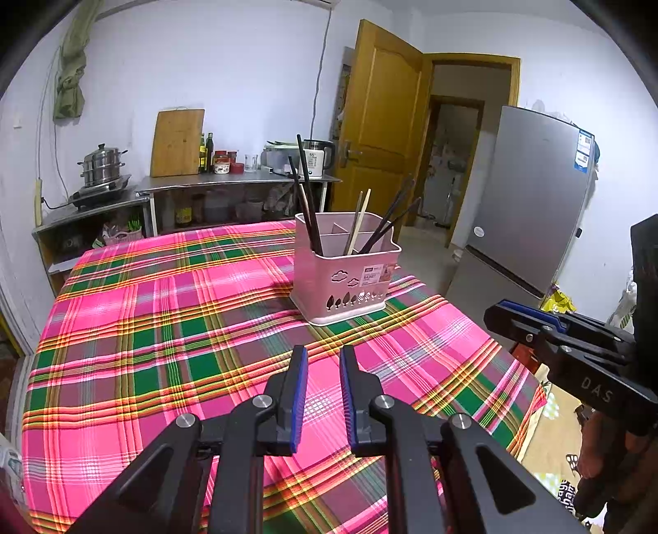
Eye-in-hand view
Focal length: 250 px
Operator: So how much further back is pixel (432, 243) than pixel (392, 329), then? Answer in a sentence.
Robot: The additional distance from the camera to pixel (432, 243), beyond pixel (392, 329), is 2.658 metres.
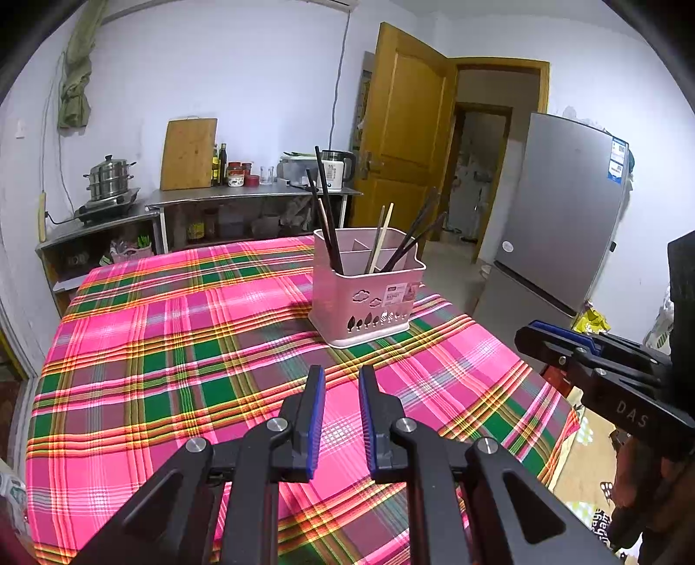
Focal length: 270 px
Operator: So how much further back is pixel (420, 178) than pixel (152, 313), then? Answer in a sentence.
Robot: The additional distance from the camera to pixel (420, 178), beyond pixel (152, 313), is 1.448 metres.
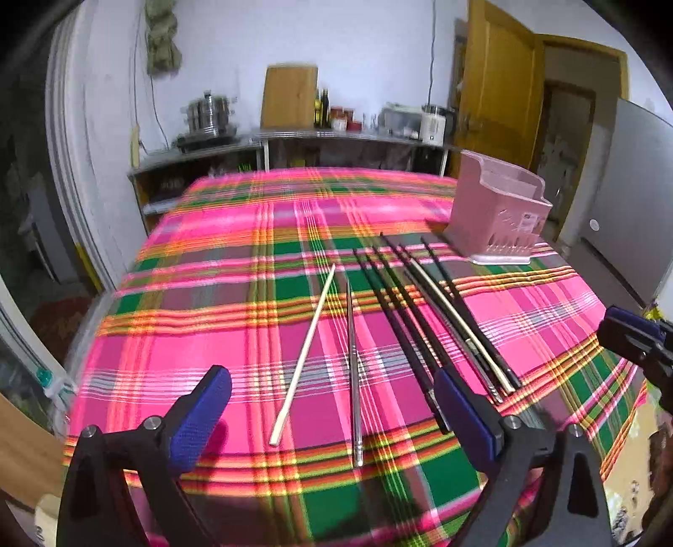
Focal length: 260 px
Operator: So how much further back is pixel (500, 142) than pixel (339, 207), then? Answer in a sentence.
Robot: The additional distance from the camera to pixel (500, 142), beyond pixel (339, 207), is 0.883 metres.
